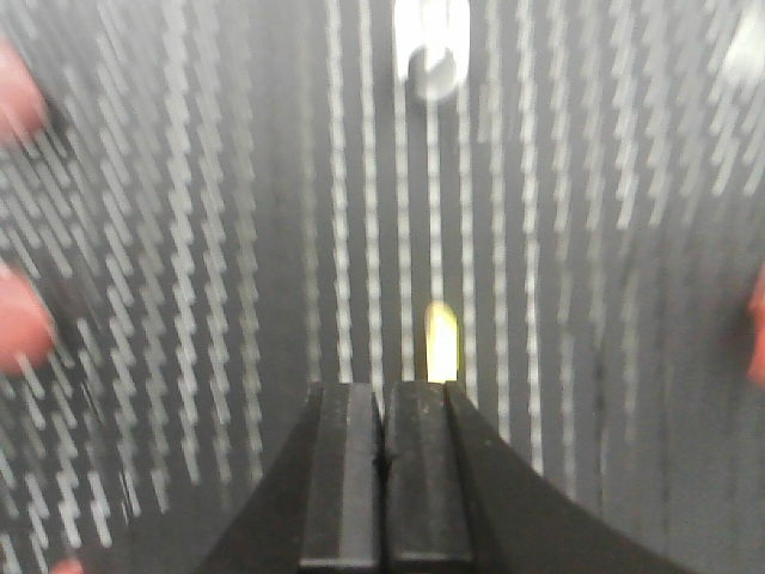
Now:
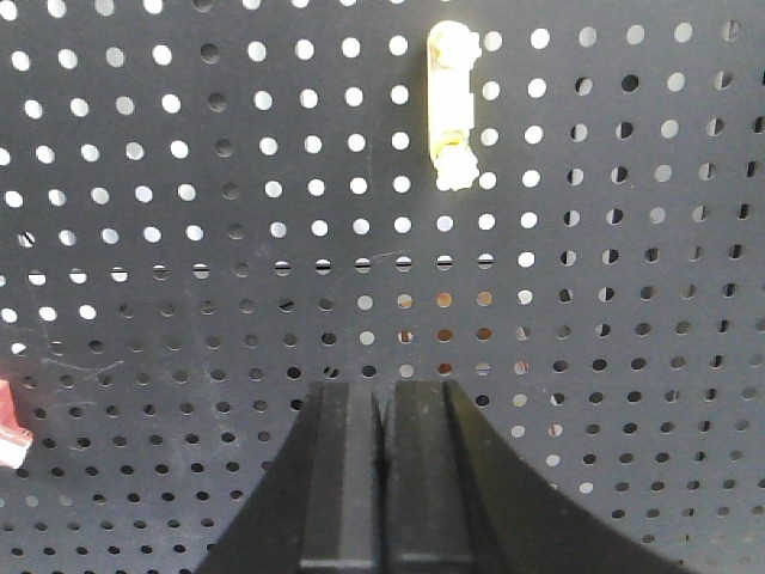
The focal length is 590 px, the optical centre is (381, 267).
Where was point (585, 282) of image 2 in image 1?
hidden
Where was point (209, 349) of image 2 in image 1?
hidden
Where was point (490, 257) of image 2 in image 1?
hidden
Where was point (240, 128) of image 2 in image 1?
[281, 372]
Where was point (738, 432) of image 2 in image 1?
out of view
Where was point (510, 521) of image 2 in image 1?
on the gripper
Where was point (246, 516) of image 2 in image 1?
on the gripper
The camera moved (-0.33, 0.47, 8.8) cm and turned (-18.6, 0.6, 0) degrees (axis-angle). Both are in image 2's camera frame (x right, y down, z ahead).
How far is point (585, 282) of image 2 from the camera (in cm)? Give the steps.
In image 1: hidden, so can't triangulate
Depth ~ 23.4 cm
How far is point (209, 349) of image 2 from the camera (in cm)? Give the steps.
In image 1: hidden, so can't triangulate
Depth ~ 24.7 cm
